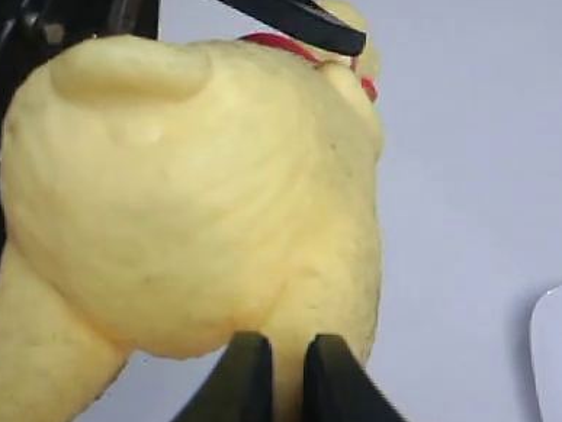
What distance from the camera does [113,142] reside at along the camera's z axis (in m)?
0.128

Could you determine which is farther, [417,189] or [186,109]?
[417,189]

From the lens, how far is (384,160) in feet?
1.934

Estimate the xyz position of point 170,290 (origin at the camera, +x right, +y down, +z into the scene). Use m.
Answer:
(-0.020, 0.014, 0.127)

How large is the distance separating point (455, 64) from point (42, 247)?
1.840 ft

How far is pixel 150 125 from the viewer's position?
0.418ft

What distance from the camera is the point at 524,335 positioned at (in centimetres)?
47.0

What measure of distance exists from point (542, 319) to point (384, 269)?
0.116 metres

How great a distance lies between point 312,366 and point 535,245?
17.46 inches

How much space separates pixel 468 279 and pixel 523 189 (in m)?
0.090

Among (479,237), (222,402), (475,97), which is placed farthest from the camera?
(475,97)

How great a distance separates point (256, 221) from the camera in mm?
127

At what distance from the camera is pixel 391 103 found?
2.058ft

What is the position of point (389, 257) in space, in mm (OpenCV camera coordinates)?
(81, 35, 530)

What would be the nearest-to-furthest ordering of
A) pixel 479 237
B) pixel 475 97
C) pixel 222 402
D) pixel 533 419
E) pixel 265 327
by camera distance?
pixel 222 402
pixel 265 327
pixel 533 419
pixel 479 237
pixel 475 97

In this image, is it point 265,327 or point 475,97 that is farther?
point 475,97

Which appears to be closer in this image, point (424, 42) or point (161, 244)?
point (161, 244)

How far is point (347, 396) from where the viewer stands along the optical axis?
0.302 ft

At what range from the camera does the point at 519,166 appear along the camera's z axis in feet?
1.823

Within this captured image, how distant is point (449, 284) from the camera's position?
505 mm

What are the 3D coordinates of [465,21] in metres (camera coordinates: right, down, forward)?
(0.172, -0.177, 0.673)

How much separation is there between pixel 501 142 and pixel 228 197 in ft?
1.599
